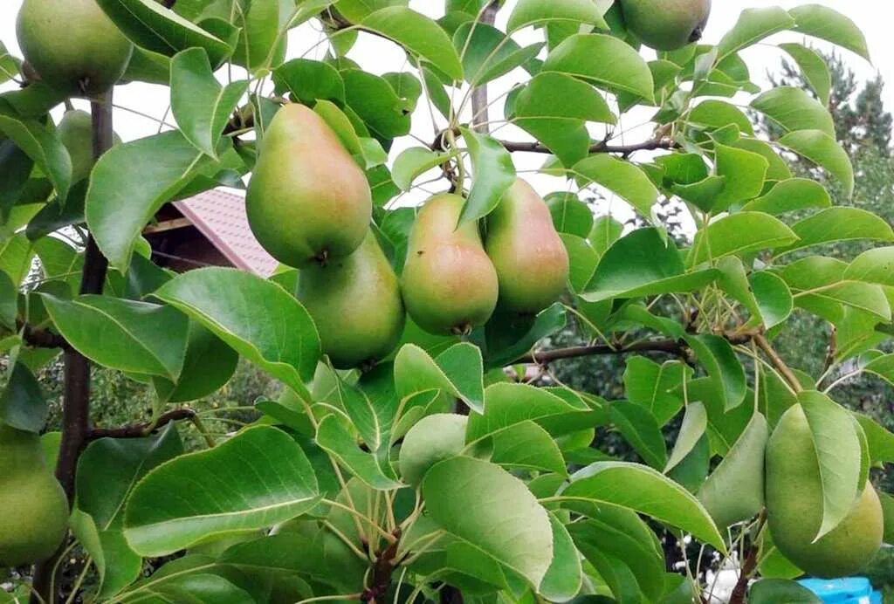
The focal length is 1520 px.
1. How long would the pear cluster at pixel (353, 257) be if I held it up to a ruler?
I'd say 167 mm.
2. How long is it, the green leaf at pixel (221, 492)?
That's around 92 mm.
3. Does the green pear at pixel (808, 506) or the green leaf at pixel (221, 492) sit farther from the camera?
The green pear, by depth.
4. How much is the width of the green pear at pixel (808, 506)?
Just about 64 mm.
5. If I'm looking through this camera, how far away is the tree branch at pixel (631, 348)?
Around 956 mm.
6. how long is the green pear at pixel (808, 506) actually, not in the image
About 94 mm.
